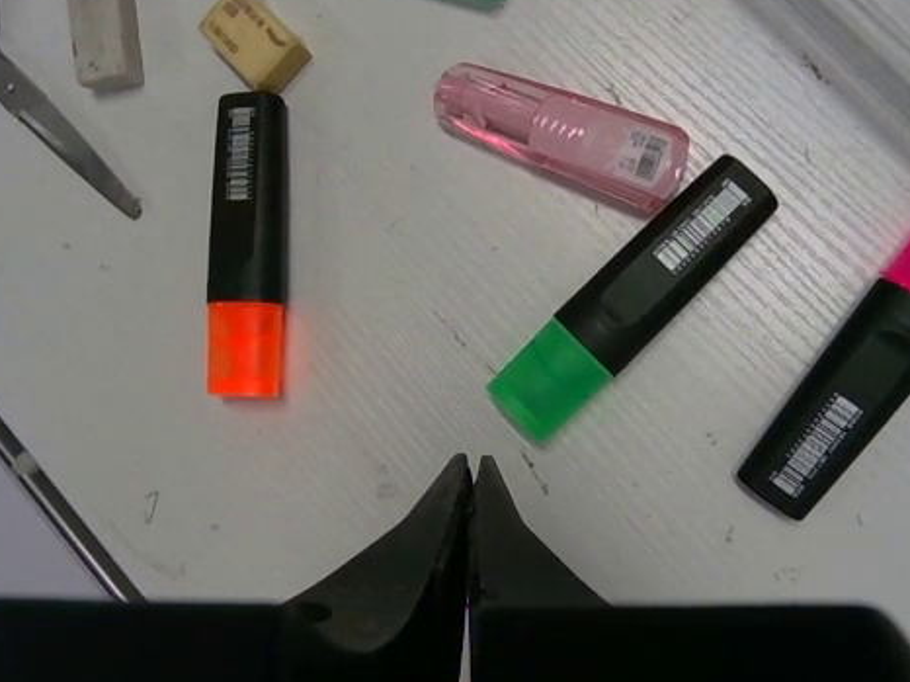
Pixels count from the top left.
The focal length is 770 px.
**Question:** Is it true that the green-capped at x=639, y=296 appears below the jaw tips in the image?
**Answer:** no

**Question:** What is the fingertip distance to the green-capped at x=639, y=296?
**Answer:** 10.6 cm

